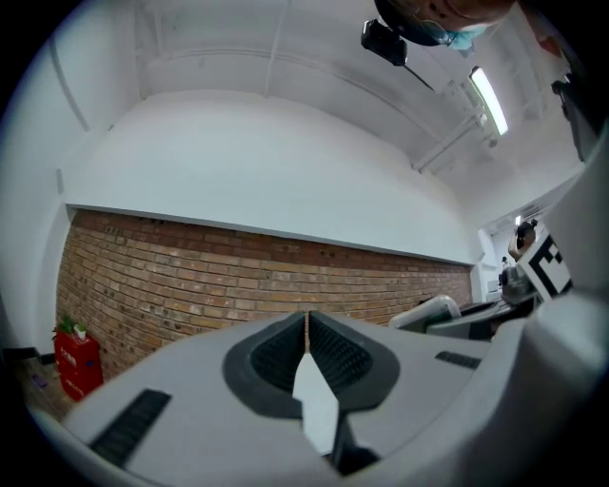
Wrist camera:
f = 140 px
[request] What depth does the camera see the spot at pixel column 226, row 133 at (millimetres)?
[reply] 839 mm
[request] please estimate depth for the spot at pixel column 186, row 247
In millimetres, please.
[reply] 691 mm
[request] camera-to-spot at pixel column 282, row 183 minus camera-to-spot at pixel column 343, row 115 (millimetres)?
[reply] -541 mm
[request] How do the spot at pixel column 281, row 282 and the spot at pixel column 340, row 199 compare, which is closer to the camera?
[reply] The spot at pixel column 281, row 282
